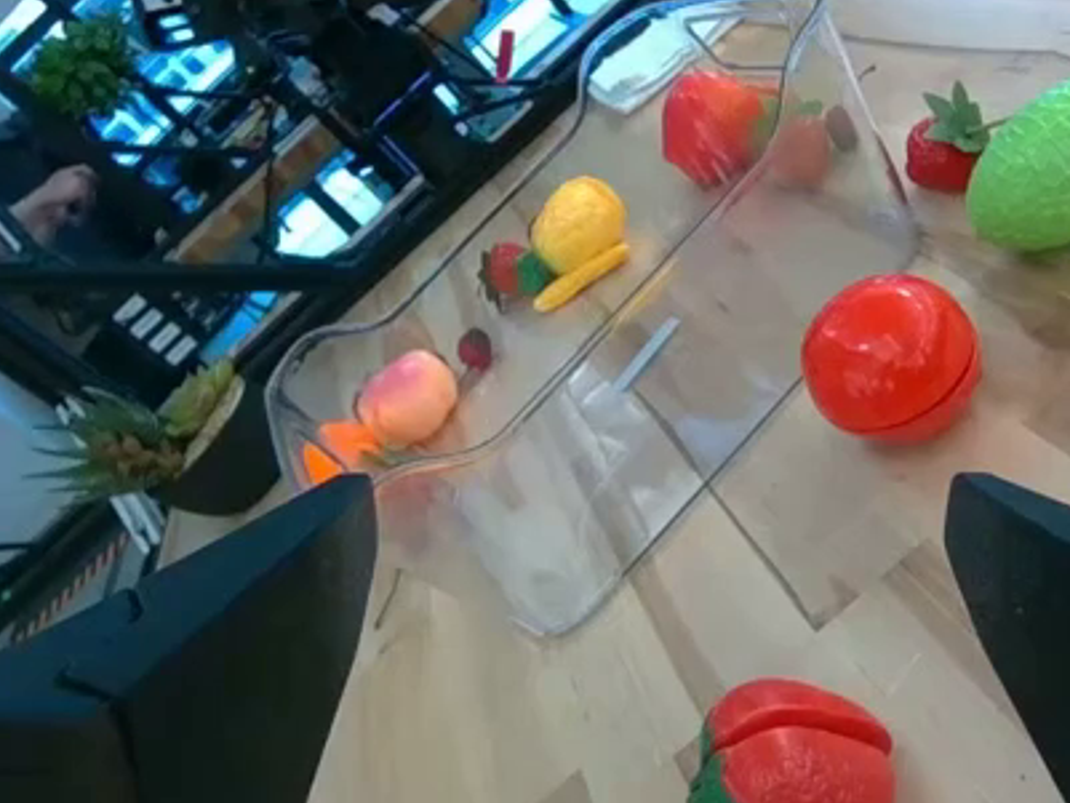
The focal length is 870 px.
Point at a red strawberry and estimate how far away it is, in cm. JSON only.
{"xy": [948, 137], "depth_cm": 33.1}
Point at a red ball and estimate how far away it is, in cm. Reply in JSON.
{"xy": [889, 353], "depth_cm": 26.0}
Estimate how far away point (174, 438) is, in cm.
57.5
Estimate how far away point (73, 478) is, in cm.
55.5
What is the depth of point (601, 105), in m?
0.68
